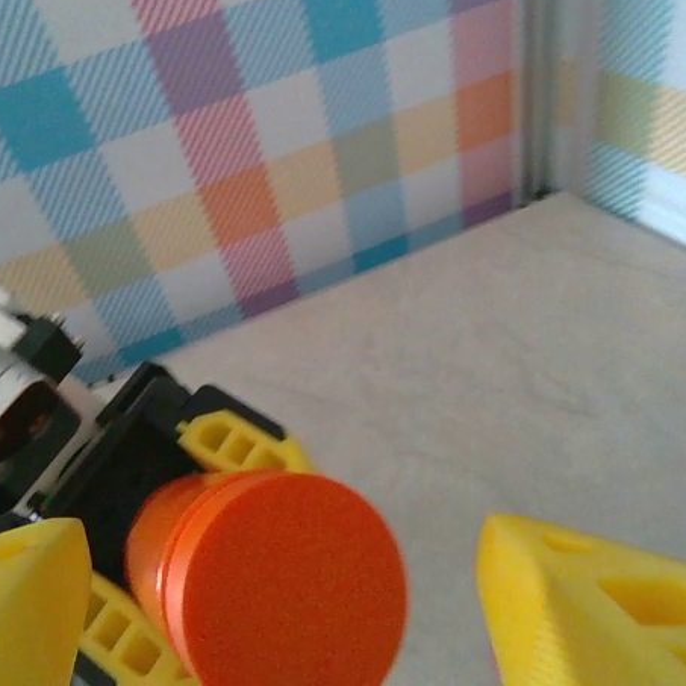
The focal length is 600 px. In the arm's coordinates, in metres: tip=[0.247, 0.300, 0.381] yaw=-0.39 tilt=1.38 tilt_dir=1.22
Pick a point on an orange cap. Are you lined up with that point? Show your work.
Orange cap: at (285, 591)
Spot straight below the gripper: (316, 649)
Gap right in the picture ~ -0.005 m
Gap up in the picture ~ 0.009 m
Picture right, in the arm's axes = (cos(yaw), sin(yaw)) = (cos(-0.39), sin(-0.39)) = (0.925, -0.380)
Picture up, in the arm's axes = (-sin(yaw), cos(yaw)) = (0.380, 0.925)
Move = gap right * picture right + gap up * picture up = -0.005 * (0.925, -0.380) + 0.009 * (0.380, 0.925) = (-0.001, 0.010) m
Target = tip + move = (0.247, 0.300) + (-0.001, 0.010) = (0.246, 0.310) m
Length of the move = sqrt((-0.001)**2 + 0.010**2) = 0.010 m
Lined up (within 0.02 m)? 0.010 < 0.02, so yes
